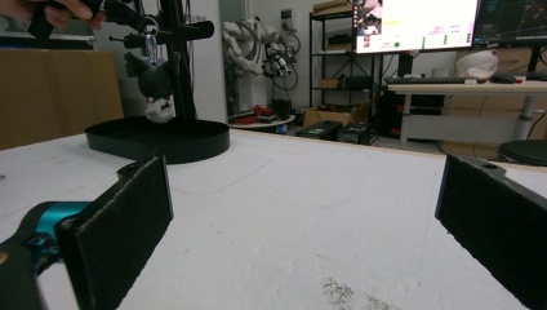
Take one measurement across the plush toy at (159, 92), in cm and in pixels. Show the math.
True size ≈ 11.3 cm
Edges: (147, 58), (169, 119)
Size in the image = √((169 − 147)² + (119 − 58)²) = 65 px
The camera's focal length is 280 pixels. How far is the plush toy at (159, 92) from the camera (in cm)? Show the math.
Distance = focal length × true size / size in the image = 280 × 11.3 / 65 = 48.7 cm
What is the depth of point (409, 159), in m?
0.379
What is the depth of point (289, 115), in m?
2.901
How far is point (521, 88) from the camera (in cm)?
114.9
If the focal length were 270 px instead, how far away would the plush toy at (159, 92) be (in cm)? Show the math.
Distance = focal length × true size / size in the image = 270 × 11.3 / 65 = 46.9 cm
